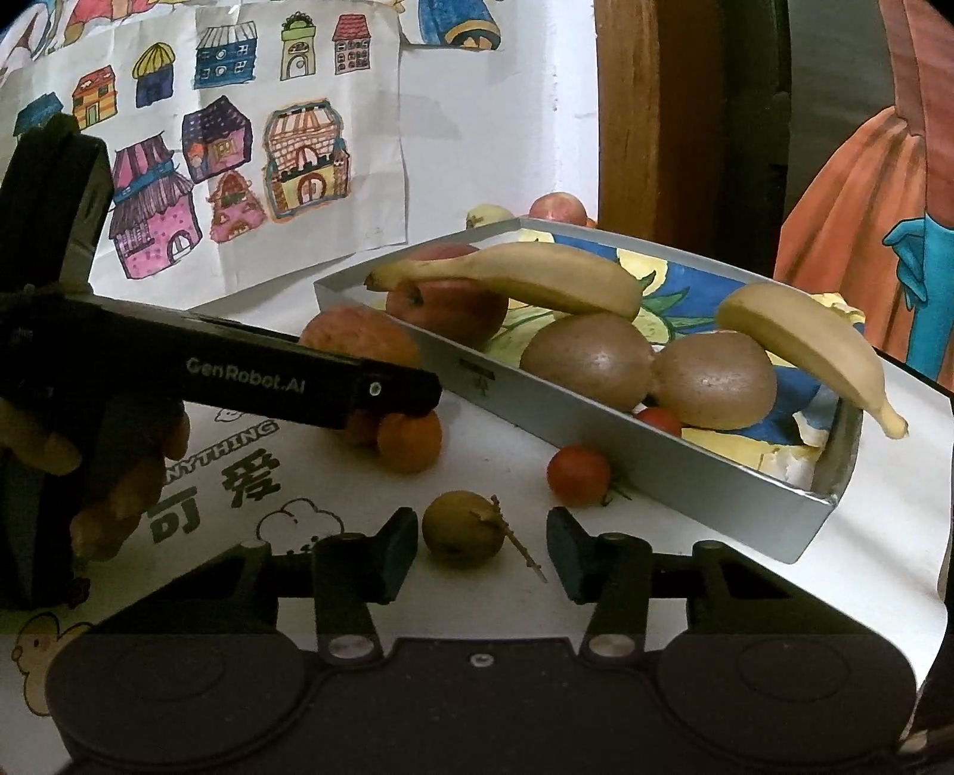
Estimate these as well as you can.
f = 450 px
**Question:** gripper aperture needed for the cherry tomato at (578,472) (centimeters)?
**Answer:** My estimate is 2.6 centimeters.

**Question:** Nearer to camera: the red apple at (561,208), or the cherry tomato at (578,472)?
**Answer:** The cherry tomato is closest.

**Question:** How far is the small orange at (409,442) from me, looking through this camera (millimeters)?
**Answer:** The small orange at (409,442) sits about 188 millimeters away.

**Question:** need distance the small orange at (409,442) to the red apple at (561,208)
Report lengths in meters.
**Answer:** My estimate is 0.370 meters.

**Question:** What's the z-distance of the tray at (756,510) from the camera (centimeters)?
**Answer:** 13.7 centimeters.

